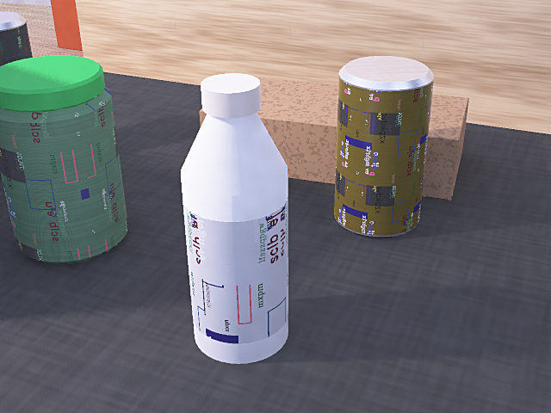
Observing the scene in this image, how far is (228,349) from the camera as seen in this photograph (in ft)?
1.34

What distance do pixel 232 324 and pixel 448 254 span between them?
0.19 meters

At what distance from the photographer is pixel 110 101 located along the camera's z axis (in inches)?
18.98

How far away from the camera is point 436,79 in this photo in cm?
78.9

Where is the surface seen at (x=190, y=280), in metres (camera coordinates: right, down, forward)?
(-0.048, 0.042, 0.405)

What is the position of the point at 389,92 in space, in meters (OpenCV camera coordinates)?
(0.076, -0.076, 0.469)

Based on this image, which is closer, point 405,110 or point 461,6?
point 405,110

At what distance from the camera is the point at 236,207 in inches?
14.21

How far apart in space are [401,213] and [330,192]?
0.09m

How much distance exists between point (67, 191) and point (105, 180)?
28mm

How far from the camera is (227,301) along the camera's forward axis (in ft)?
1.28

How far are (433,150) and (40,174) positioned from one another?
297 millimetres

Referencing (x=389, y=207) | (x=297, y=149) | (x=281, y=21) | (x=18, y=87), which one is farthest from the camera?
(x=281, y=21)

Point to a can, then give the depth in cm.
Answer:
(381, 144), 48.8 cm

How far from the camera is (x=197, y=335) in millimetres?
420

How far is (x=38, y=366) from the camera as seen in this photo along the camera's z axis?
1.351 feet

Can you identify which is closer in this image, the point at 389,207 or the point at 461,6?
the point at 389,207

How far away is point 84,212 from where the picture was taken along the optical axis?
484 mm
